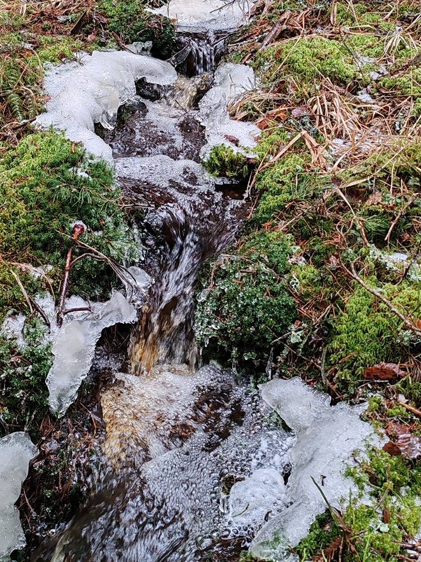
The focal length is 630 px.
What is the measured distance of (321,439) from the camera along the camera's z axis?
2515 mm

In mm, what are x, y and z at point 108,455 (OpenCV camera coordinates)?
(-462, 773, 2919)

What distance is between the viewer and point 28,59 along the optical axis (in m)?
4.09

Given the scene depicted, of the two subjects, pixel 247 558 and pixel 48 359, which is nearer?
pixel 247 558

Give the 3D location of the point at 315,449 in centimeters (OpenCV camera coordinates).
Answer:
(40, 63, 249)

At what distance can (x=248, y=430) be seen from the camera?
298 cm

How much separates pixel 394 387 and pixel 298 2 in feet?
11.3

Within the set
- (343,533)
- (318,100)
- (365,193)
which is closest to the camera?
(343,533)

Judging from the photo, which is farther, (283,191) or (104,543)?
(283,191)

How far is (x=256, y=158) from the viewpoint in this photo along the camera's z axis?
3684 mm

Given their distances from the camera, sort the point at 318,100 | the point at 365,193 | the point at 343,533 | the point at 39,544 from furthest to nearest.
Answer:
the point at 318,100 > the point at 365,193 > the point at 39,544 > the point at 343,533

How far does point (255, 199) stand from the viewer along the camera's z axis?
358cm

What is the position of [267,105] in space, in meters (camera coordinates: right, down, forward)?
(0.37, -1.15, 4.02)

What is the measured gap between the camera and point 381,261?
290 cm

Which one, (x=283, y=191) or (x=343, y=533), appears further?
(x=283, y=191)

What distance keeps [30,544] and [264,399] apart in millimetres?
1124

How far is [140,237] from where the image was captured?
3484mm

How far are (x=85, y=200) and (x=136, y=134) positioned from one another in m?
1.16

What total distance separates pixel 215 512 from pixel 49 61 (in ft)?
10.1

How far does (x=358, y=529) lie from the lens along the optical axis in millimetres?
2150

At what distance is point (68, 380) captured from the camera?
282cm

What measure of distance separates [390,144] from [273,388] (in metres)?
1.48

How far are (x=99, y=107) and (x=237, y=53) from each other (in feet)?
4.30
